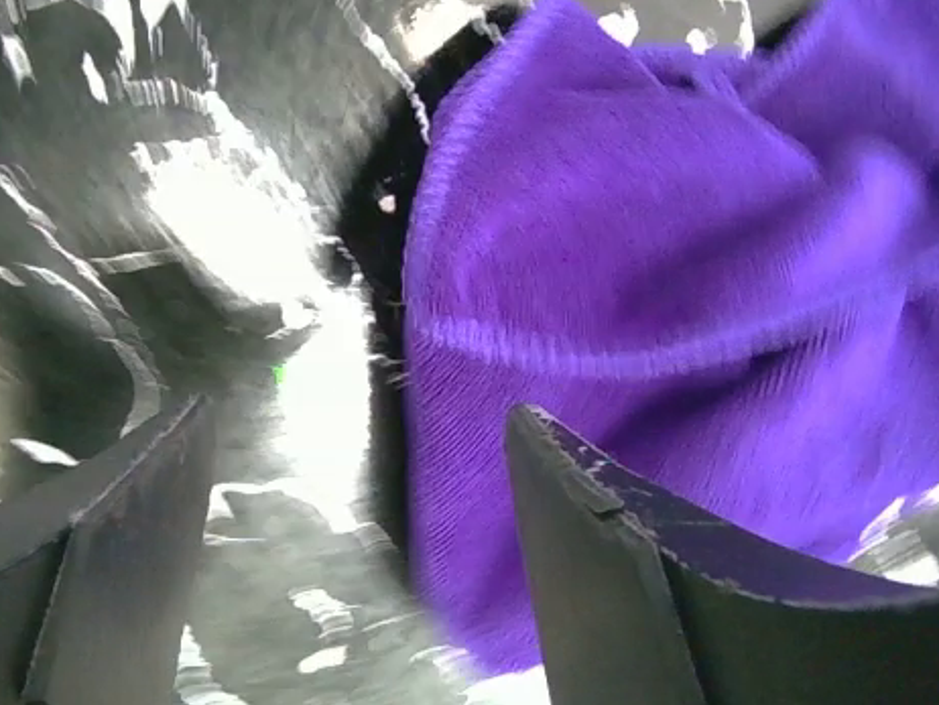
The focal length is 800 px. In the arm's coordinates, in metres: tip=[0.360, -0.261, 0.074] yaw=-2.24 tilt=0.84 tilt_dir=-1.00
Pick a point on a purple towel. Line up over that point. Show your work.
Purple towel: at (740, 267)
Spot straight below the gripper: (285, 383)
Gap right in the picture ≈ 0.095 m
Gap up in the picture ≈ 0.032 m
Picture right, in the arm's axes = (cos(yaw), sin(yaw)) = (cos(-2.24), sin(-2.24)) = (-0.620, -0.784)
Picture up, in the arm's axes = (-sin(yaw), cos(yaw)) = (0.784, -0.620)
Move = gap right · picture right + gap up · picture up = 0.095 · (-0.620, -0.784) + 0.032 · (0.784, -0.620) = (-0.034, -0.094) m
New position = tip + move = (0.360, -0.261) + (-0.034, -0.094) = (0.326, -0.355) m
Length of the move = √((-0.034)² + (-0.094)²) = 0.100 m
Lined up to begin with (within 0.02 m)? 0.100 ≥ 0.02, so no
